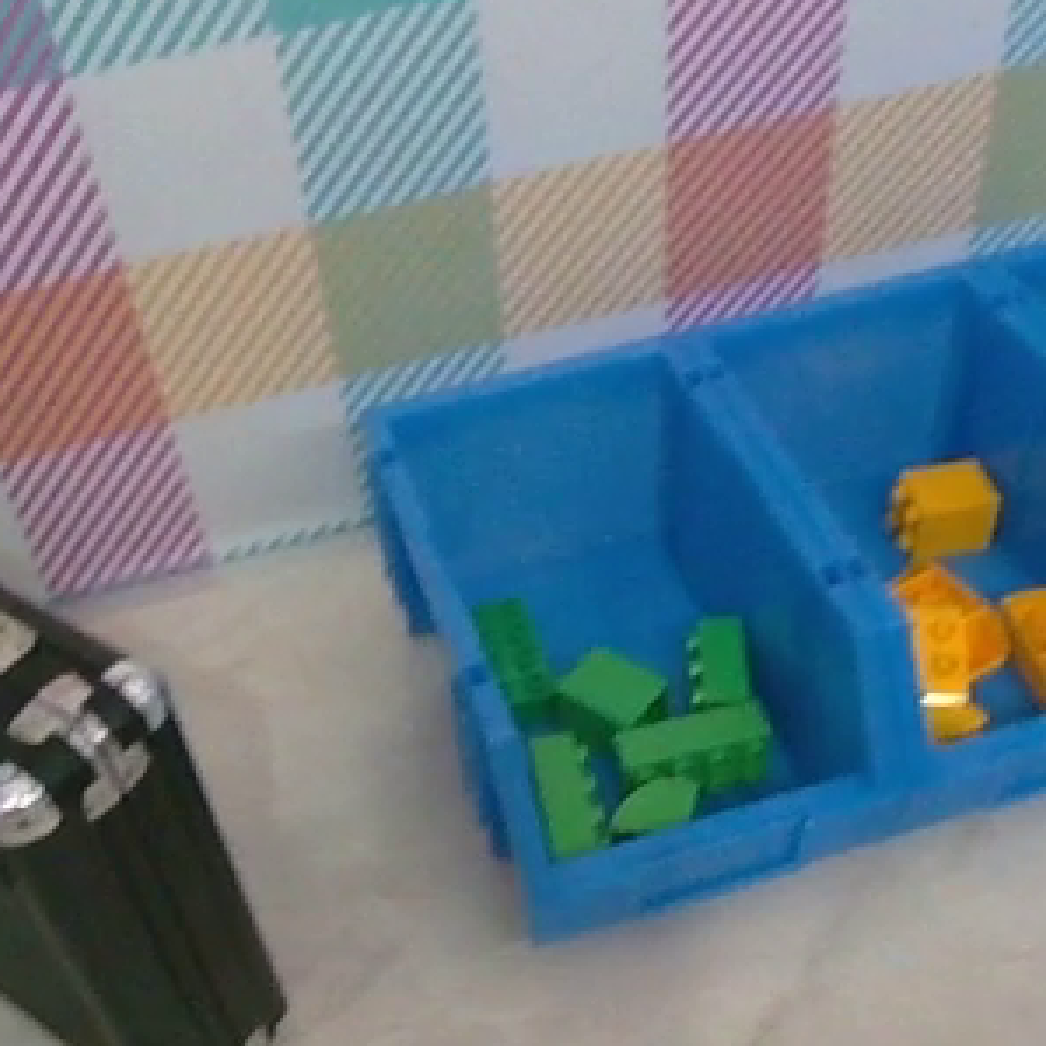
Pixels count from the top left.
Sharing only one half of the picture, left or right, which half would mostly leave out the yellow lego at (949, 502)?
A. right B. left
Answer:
B. left
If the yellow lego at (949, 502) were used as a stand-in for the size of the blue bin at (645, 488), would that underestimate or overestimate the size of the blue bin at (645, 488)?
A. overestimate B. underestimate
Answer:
B. underestimate
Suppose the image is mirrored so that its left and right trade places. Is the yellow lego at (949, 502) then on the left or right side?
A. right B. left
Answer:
B. left
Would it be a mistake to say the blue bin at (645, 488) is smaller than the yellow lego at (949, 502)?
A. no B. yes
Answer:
B. yes
